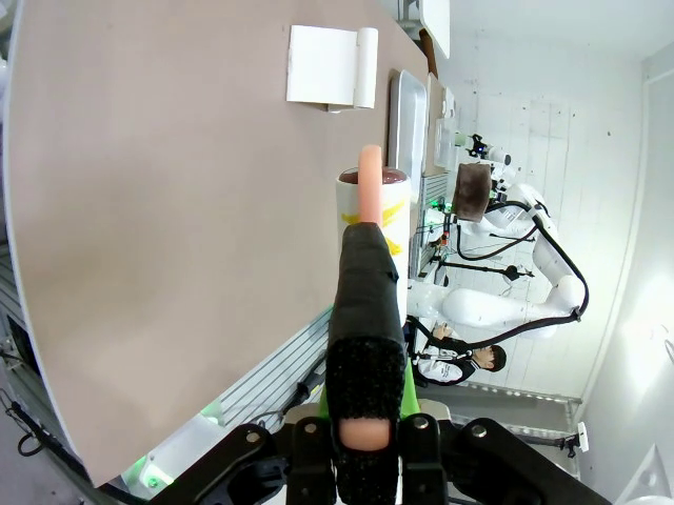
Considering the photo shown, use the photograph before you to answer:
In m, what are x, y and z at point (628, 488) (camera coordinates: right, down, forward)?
(2.371, 1.884, 2.028)

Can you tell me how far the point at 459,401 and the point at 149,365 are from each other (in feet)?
13.981

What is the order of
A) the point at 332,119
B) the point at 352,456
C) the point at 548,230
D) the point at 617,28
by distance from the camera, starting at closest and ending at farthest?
1. the point at 352,456
2. the point at 332,119
3. the point at 548,230
4. the point at 617,28

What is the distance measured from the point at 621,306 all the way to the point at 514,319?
3231 mm

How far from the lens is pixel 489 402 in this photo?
12.799 feet

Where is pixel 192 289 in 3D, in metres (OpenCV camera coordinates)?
(-0.142, 0.031, 0.354)

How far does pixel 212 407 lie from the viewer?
0.603 metres

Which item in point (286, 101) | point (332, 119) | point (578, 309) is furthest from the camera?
point (578, 309)

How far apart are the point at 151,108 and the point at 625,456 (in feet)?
12.366

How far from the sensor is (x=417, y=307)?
3.765 feet

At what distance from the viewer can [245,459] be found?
0.296ft

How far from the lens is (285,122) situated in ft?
1.499

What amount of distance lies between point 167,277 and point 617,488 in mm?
3706

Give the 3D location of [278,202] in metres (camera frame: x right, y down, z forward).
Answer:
(-0.075, -0.070, 0.476)

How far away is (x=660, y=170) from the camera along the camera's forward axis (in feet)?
8.211

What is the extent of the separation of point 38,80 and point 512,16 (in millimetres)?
3831

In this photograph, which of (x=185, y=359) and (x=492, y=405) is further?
(x=492, y=405)

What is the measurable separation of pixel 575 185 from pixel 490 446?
155.66 inches

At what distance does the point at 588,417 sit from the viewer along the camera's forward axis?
3.309 meters

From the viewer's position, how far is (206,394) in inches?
15.48

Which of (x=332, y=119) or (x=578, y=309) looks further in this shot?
(x=578, y=309)

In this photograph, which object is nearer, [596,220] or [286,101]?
[286,101]

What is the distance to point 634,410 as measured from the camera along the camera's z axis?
7.834 ft
